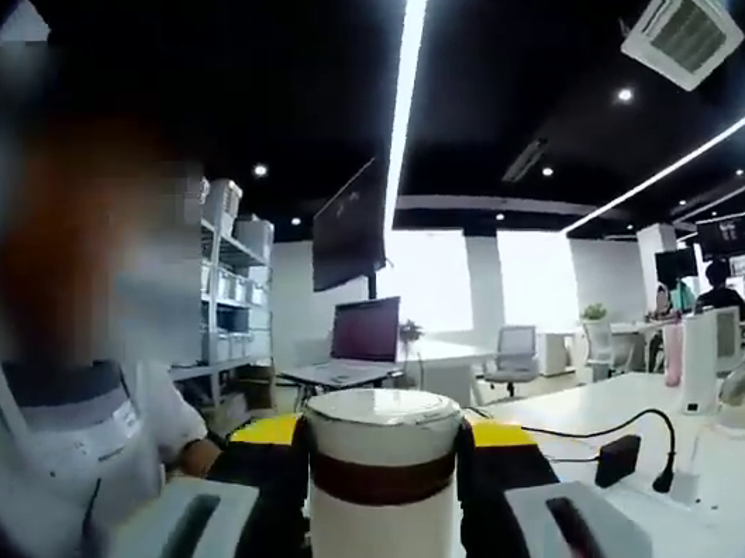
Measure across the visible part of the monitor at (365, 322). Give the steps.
Physical span ≈ 21.4 cm
Edge pixels: (363, 359), (367, 300)
Span in the image = √((367 − 363)² + (359 − 300)²) = 59 px
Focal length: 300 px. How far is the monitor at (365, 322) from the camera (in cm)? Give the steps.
Depth = focal length × physical span / span in the image = 300 × 21.4 / 59 = 108.8 cm
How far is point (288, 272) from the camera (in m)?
4.757
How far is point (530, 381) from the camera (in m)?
2.660
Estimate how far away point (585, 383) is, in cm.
285.5
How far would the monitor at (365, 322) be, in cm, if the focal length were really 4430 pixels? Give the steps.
Depth = focal length × physical span / span in the image = 4430 × 21.4 / 59 = 1606.8 cm
